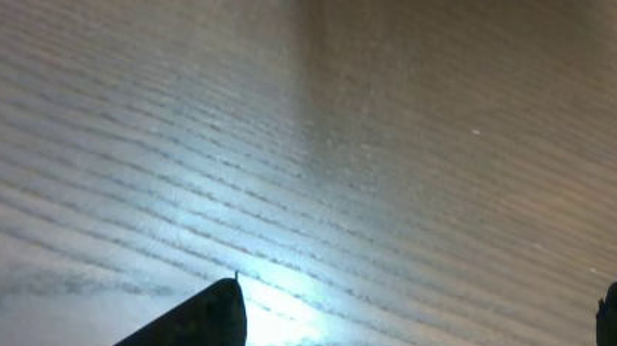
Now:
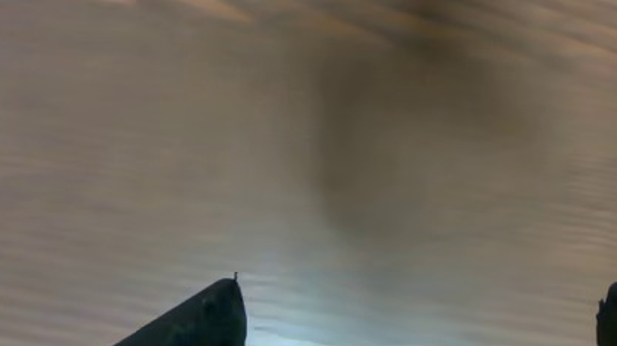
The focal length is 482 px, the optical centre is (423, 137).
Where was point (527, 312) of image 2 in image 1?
[466, 260]
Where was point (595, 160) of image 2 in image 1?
[611, 101]
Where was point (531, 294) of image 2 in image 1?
[478, 241]
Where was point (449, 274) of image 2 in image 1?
[384, 193]
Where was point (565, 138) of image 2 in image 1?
[586, 62]
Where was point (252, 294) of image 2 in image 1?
[111, 157]
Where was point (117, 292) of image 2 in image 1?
out of view
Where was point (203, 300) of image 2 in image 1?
on the gripper
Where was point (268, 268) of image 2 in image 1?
[140, 127]
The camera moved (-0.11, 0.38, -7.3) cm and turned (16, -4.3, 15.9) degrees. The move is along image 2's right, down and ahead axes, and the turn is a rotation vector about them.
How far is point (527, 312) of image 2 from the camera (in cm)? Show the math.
Match in image 1: (466, 260)
Lens distortion: small
With the camera's turn undone = (466, 260) rotated by (-16, 4.3, -15.9) degrees = (567, 395)
Disparity in y = 395 - 312 = 83 px
Pixels from centre = 395 - 137 = 258 px
Depth = (focal length × move down - pixels from centre × move ahead) / disparity = (482 × 0.38 - 258 × (-7.3)) / 83 = (183.16 - (-1883.4)) / 83 = 2066.56 / 83 = 24.9 cm
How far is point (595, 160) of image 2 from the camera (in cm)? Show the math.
Match in image 1: (611, 101)
Lens distortion: small
With the camera's turn undone = (611, 101) rotated by (-16, 4.3, -15.9) degrees = (655, 178)
Disparity in x = 655 - 595 = 60 px
Pixels from centre = 655 - 423 = 232 px
Depth = (focal length × move right - pixels from centre × move ahead) / disparity = (482 × (-0.11) - 232 × (-7.3)) / 60 = (-53.02 - (-1693.6)) / 60 = 1640.58 / 60 = 27.3 cm
